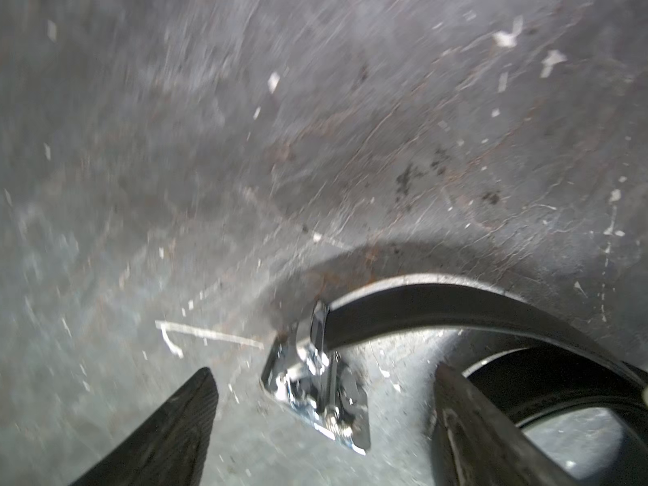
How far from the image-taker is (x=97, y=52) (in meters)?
0.136

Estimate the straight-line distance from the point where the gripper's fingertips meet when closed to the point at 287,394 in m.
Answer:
0.059

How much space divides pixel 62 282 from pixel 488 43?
26.9 centimetres

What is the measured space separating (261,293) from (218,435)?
4.30 inches

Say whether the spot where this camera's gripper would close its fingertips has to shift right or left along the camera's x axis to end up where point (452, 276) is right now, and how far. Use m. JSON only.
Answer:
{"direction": "right", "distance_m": 0.071}

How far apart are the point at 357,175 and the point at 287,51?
0.215 ft

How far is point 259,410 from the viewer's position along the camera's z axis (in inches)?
7.35

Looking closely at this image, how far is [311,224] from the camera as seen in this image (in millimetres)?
151

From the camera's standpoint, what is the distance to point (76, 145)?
14.9cm

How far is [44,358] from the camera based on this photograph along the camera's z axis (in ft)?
0.618

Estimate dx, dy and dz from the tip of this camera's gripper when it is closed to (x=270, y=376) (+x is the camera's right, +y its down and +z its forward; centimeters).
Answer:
(-3.0, 2.2, 5.8)

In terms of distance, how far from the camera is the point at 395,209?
14.6 centimetres

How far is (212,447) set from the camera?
0.198m

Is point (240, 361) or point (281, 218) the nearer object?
point (281, 218)

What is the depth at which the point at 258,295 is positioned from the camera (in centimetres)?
16.5

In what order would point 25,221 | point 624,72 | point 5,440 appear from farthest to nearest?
point 5,440 → point 25,221 → point 624,72

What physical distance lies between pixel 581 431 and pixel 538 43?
213mm

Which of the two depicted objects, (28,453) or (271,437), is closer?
(271,437)

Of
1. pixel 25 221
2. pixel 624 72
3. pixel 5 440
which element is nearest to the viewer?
pixel 624 72

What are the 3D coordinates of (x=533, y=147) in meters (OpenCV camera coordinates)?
(0.104, -0.045, 0.134)

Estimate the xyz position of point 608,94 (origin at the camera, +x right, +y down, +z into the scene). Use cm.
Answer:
(13.4, -6.6, 12.6)

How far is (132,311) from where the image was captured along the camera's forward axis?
0.174 m

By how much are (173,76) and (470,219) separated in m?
0.169

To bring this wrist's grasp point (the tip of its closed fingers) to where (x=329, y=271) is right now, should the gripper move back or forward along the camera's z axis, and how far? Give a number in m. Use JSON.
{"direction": "forward", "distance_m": 0.061}

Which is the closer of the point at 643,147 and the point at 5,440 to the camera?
the point at 643,147

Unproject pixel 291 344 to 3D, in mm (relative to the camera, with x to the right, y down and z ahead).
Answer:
(-18, 53, 155)

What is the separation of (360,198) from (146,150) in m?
0.119
